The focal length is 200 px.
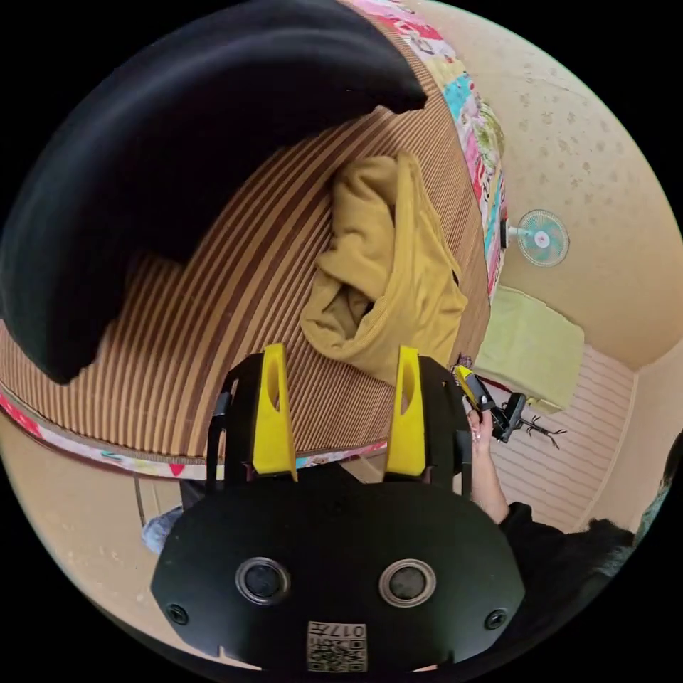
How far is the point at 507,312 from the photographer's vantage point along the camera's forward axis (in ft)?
5.80

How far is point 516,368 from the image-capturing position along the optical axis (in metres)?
1.65

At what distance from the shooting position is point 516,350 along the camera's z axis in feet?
5.49
